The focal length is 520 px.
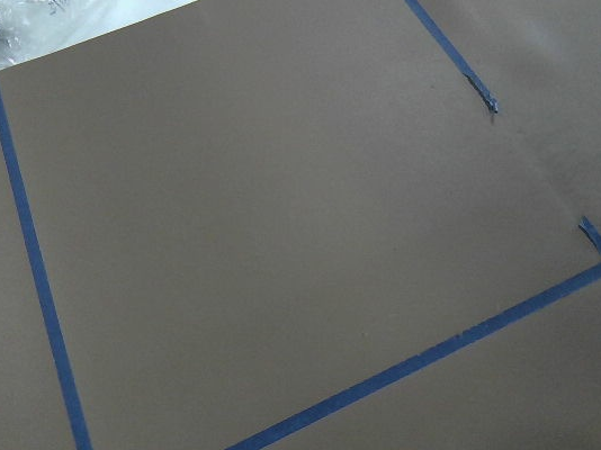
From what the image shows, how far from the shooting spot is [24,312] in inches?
15.32

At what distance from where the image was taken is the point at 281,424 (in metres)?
0.354

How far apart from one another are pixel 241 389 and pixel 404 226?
17.4 centimetres

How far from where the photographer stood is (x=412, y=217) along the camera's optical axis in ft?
1.363

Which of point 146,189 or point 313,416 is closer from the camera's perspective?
point 313,416

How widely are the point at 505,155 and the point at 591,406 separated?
0.199 m

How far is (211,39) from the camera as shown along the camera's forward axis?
0.495 metres

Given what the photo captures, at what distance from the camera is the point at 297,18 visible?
504 millimetres

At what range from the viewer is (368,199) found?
0.423m

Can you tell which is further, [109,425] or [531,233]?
[531,233]

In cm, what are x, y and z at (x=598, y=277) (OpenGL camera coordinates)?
(22.1, -3.9, -39.2)

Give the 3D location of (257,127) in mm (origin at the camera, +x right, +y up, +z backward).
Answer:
(-38, 85, -453)

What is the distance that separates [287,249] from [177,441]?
15.6 cm

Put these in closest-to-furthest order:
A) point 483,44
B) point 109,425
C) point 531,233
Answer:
point 109,425 → point 531,233 → point 483,44

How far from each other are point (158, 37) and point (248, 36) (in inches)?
3.40

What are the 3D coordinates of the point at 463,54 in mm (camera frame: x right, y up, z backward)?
(149, 157, -482)

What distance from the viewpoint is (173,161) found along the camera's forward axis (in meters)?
0.441

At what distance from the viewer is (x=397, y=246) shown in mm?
405

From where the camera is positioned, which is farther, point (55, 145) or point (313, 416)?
point (55, 145)

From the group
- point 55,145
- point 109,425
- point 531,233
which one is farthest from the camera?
point 55,145

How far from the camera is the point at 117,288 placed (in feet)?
1.299

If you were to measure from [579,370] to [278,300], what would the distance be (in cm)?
21.5

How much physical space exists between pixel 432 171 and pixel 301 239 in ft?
0.405
